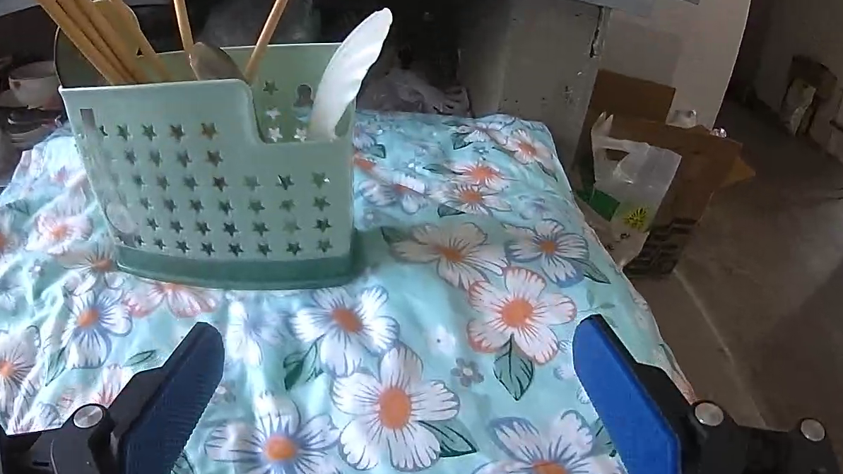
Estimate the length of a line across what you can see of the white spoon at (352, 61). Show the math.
True size ≈ 7.6 cm
Endpoints: (313, 139), (378, 11)
Size in the image = √((378 − 313)² + (139 − 11)²) = 144 px
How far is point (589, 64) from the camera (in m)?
0.50
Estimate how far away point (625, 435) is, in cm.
7.5
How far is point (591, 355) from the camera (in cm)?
9.9
